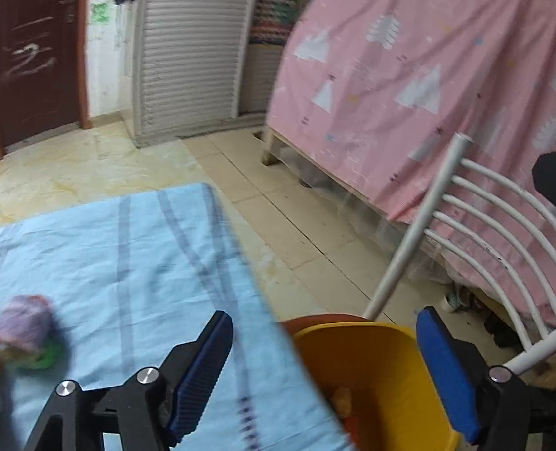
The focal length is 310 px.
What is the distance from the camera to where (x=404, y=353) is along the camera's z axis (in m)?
0.37

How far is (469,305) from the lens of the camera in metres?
1.17

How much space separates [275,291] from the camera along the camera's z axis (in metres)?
1.18

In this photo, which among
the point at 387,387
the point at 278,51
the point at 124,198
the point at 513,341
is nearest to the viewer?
the point at 124,198

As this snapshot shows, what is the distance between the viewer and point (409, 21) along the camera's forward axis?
3.222ft

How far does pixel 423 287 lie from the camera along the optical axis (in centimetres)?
128.2

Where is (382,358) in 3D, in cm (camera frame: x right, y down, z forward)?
(15.1, 19.9, 40.3)

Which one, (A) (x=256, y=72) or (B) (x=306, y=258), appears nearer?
(B) (x=306, y=258)

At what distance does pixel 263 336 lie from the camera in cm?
22.0

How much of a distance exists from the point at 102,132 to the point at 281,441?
7.988 ft

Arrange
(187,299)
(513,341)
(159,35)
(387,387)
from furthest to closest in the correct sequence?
(159,35) > (513,341) > (387,387) > (187,299)

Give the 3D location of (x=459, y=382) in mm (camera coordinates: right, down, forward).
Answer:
(50, 44, 66)

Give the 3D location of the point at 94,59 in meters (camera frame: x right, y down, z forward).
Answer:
(-1.420, -1.231, 1.732)

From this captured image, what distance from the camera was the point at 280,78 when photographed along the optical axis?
1.52 meters

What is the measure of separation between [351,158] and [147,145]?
1.36 meters

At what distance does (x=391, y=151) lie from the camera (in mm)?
1162

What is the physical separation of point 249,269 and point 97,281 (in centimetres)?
14.0

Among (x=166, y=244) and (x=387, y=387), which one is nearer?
(x=166, y=244)

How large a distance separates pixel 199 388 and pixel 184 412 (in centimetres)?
1.3

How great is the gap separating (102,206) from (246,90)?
2.06m

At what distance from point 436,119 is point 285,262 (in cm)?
85.3

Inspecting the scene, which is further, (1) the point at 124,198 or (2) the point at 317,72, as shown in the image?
(2) the point at 317,72

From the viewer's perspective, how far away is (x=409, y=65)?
41.14 inches
